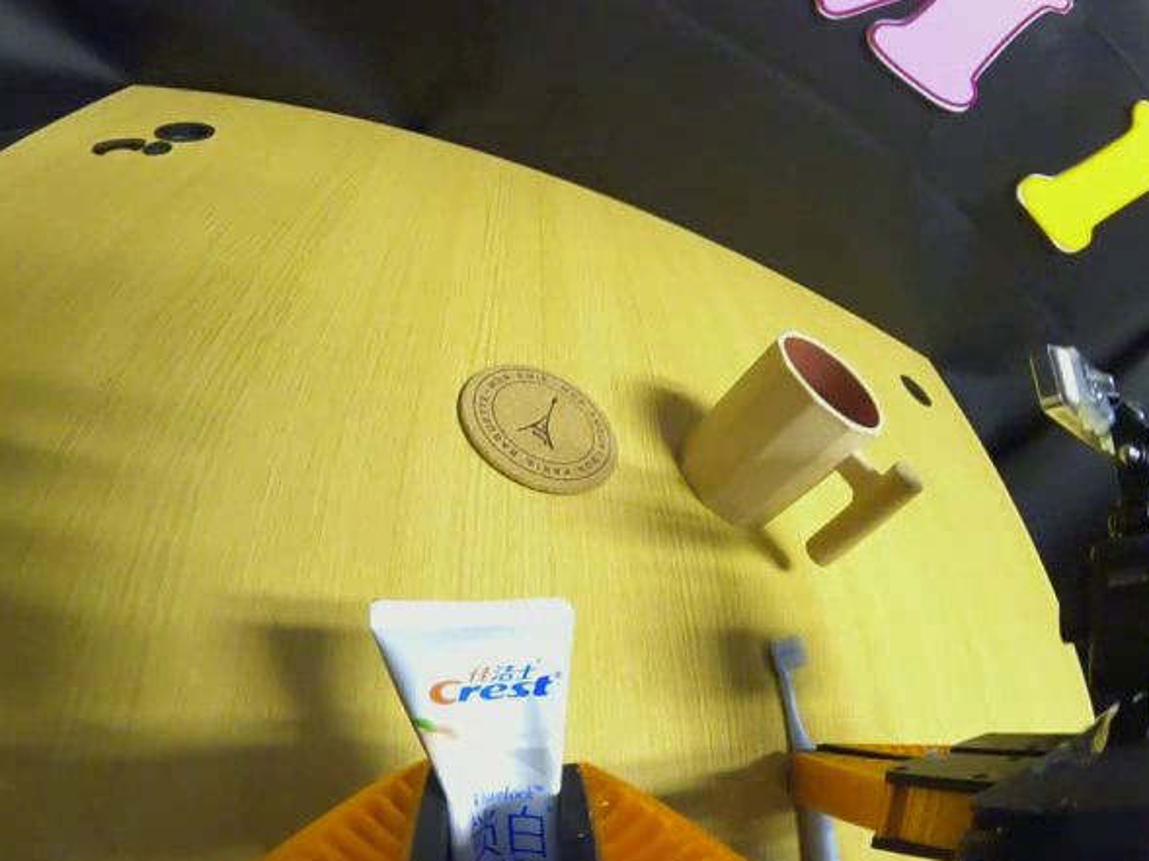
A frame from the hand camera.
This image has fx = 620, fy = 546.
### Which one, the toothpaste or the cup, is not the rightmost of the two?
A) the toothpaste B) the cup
A)

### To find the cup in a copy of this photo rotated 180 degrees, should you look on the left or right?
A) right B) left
B)

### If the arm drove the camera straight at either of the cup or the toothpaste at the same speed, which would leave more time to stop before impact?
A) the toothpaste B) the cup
B)

